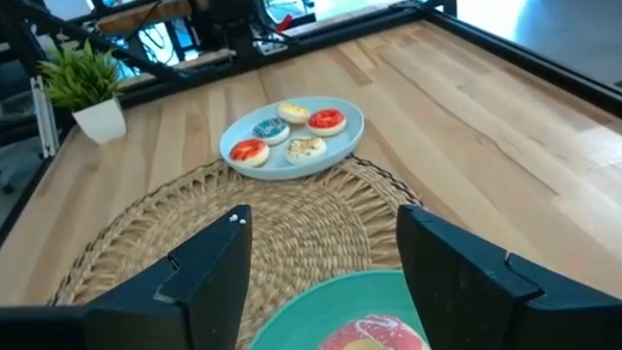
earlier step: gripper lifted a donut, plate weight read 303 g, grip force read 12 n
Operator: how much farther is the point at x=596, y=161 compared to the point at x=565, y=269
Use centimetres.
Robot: 8.0 centimetres.
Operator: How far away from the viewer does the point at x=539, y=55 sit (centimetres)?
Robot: 52.5 centimetres.
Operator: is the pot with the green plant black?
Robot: no, the pot is white.
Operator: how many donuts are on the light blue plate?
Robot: there are five donuts on the light blue plate.
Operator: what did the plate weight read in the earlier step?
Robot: the plate weight read 303 g.
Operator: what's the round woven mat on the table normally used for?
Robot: it's a placemat, used to protect the table under plates and dishes.
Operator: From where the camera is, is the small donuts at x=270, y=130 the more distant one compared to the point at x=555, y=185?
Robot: Yes.
